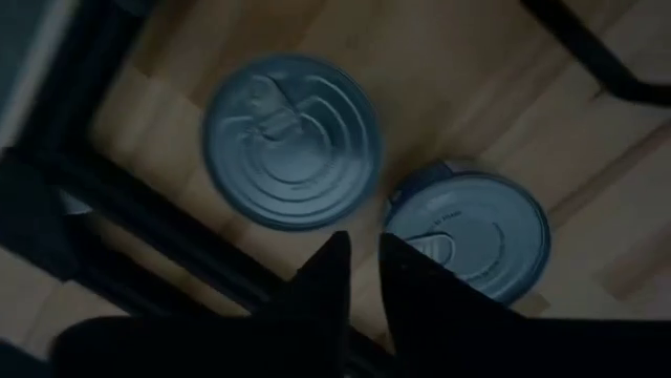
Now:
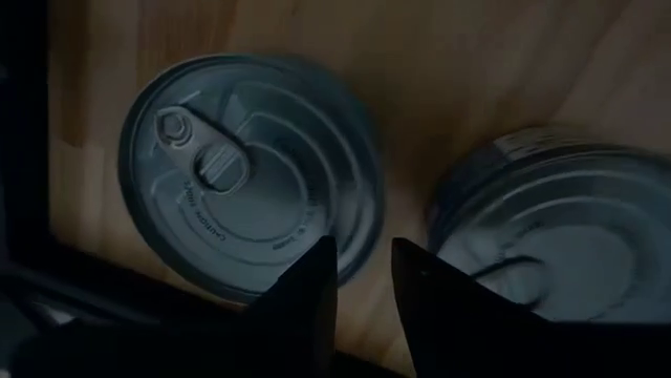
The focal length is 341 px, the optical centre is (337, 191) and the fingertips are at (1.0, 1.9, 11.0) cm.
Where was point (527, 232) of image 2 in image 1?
[448, 217]
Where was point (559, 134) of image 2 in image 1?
[479, 166]
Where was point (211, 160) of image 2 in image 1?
[273, 118]
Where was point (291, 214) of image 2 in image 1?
[313, 169]
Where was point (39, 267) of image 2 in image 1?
[79, 162]
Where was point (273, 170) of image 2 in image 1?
[311, 136]
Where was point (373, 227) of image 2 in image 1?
[365, 189]
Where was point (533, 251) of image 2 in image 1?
[449, 230]
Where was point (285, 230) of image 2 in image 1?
[304, 178]
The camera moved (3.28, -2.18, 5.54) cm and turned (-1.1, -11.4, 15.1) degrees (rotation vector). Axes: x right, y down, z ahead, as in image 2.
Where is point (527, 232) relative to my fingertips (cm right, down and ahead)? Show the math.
Same point in image 1: (448, 217)
Lens distortion: small
With the camera's turn undone = (448, 217) rotated by (1.1, 11.4, -15.1) degrees = (531, 171)
Parallax in y = 171 − 232 = -61 px
Pixels from centre = 171 − 191 = -20 px
Depth = (focal length × move down − pixels from centre × move ahead) ÷ parallax = (341 × (-2.18) − (-20) × 5.54) ÷ (-61) = (-743.38 − (-110.8)) ÷ (-61) = -632.58 ÷ (-61) = 10.4 cm
Right of the camera = (x − centre x) × depth ÷ focal length = (527 − 337) × 10.4 ÷ 341 = 5.8 cm
Down from the camera = (y − centre y) × depth ÷ focal length = (232 − 191) × 10.4 ÷ 341 = 1.3 cm
Offset = (right, down, depth) − fingertips = (5.8, 1.3, 10.4) − (1.0, 1.9, 11.0) = (4.8, -0.6, -0.6) cm
Between the fingers? maybe
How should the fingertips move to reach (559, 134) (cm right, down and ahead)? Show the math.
Same point in image 1: (479, 166)
Lens distortion: small, but the point shifts too little to triangulate reliably
Estimated depth ≈ 10.7 cm
Right of the camera = (x − centre x) × depth ÷ focal length = (559 − 337) × 10.7 ÷ 341 = 7.0 cm
Down from the camera = (y − centre y) × depth ÷ focal length = (134 − 191) × 10.7 ÷ 341 = -1.8 cm
Offset = (right, down, depth) − fingertips = (7.0, -1.8, 10.7) − (1.0, 1.9, 11.0) = (6.0, -3.7, -0.3) cm
Between the fingers? no
